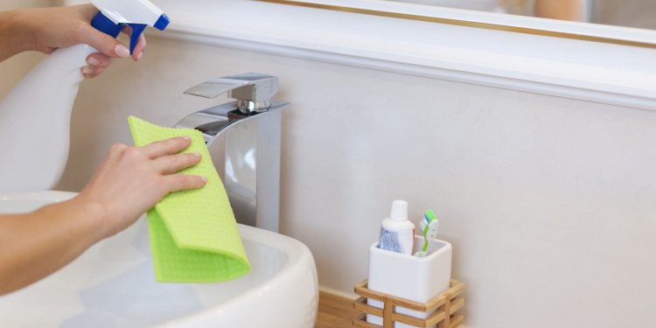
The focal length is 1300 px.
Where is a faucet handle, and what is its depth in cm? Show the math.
Location: (240, 90)
Edges: (186, 89), (277, 91)
Size in pixels = √((277 - 186)² + (91 - 89)²) = 91 px
Actual size ≈ 12.1 cm
Depth = focal length × actual size / size in pixels = 1300 × 12.1 / 91 = 172.9 cm
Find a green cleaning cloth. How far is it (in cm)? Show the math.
Location: (192, 219)
Edges: (164, 129), (210, 281)
Size in pixels = √((210 - 164)² + (281 - 129)²) = 159 px
Actual size ≈ 18.4 cm
Depth = focal length × actual size / size in pixels = 1300 × 18.4 / 159 = 150.4 cm
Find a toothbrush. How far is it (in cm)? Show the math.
Location: (428, 231)
Edges: (422, 256), (431, 210)
Size in pixels = √((431 - 422)² + (256 - 210)²) = 47 px
Actual size ≈ 6.0 cm
Depth = focal length × actual size / size in pixels = 1300 × 6.0 / 47 = 166.0 cm
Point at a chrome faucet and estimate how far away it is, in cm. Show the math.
Location: (245, 143)
Edges: (229, 76), (264, 228)
Size in pixels = √((264 - 229)² + (228 - 76)²) = 156 px
Actual size ≈ 21.3 cm
Depth = focal length × actual size / size in pixels = 1300 × 21.3 / 156 = 177.5 cm
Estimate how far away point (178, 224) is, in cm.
148.2
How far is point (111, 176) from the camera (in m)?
1.462
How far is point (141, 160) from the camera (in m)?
1.500
